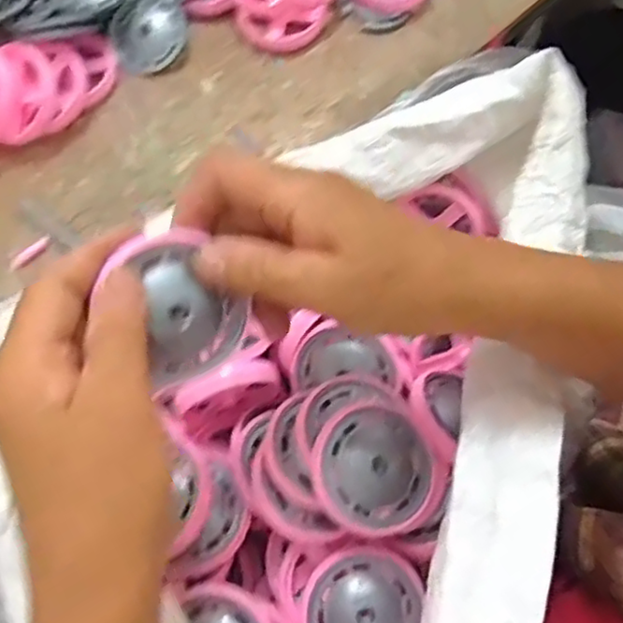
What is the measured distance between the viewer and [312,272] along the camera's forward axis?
0.818 ft

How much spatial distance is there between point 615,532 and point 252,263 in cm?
18.8

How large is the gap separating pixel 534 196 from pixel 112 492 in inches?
10.00

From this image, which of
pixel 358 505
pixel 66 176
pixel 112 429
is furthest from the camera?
pixel 66 176

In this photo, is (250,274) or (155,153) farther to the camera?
(155,153)

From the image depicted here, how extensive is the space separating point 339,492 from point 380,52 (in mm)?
323

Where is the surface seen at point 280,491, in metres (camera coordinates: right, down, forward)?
(-0.016, 0.093, 0.344)

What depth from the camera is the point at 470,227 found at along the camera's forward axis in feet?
1.378

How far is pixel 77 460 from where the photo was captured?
0.215 meters

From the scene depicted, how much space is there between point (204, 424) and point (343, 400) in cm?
10.1

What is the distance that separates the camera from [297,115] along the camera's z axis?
18.10 inches

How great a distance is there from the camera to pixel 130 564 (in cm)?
21.6

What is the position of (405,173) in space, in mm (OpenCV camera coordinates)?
(57, -84, 392)

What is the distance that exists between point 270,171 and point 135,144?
24.0 cm

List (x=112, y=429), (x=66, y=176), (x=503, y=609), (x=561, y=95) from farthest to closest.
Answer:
(x=66, y=176) > (x=561, y=95) > (x=503, y=609) > (x=112, y=429)

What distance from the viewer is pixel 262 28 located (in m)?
0.485

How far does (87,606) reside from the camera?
0.213 m

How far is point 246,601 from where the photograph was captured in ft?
1.120

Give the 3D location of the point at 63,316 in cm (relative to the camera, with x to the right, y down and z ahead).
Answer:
(-9.0, 0.2, 24.1)

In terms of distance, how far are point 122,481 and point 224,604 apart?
5.96 inches

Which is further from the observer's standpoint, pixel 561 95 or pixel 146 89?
pixel 146 89

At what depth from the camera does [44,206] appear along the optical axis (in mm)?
444

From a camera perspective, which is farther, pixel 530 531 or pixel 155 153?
pixel 155 153
